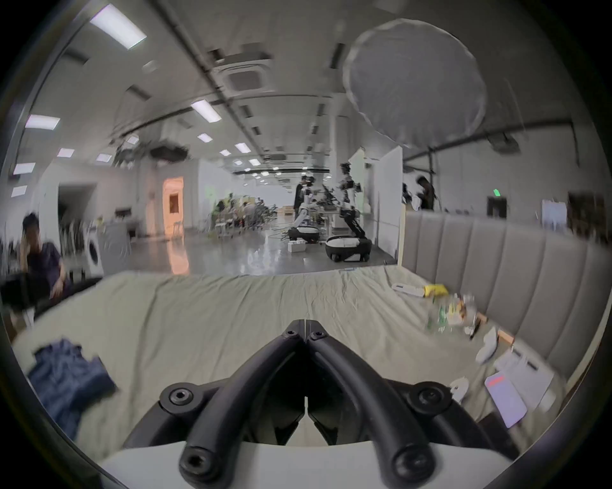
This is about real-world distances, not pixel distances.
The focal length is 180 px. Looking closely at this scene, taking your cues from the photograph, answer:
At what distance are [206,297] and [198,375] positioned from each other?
0.424 meters

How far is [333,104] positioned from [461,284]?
469.9 cm

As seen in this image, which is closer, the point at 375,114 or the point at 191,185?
the point at 375,114

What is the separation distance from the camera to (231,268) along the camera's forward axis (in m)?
2.653

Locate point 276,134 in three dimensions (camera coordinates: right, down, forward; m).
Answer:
(-1.207, -4.525, 6.448)

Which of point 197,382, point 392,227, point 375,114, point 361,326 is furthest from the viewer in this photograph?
point 392,227

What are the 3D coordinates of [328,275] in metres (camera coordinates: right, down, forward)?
(0.116, 0.161, 0.938)

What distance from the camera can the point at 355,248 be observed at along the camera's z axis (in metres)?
2.576

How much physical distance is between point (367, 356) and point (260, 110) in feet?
24.337

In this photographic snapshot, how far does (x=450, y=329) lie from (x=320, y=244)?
362.8 centimetres

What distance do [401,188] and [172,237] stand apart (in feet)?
22.130

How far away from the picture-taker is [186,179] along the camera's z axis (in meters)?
5.801

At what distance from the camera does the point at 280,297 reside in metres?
0.713

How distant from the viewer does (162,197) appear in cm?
568.7

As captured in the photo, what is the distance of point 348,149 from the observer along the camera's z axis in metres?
5.484

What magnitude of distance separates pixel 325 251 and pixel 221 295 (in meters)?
2.726

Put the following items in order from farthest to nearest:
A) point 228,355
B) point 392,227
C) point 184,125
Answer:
point 184,125 → point 392,227 → point 228,355

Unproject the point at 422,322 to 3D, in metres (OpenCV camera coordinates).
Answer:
(0.374, 0.249, 0.473)

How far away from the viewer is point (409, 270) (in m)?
0.919

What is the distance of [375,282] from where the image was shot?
0.812m

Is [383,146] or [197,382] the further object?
[383,146]

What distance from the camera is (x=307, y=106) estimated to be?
16.821ft
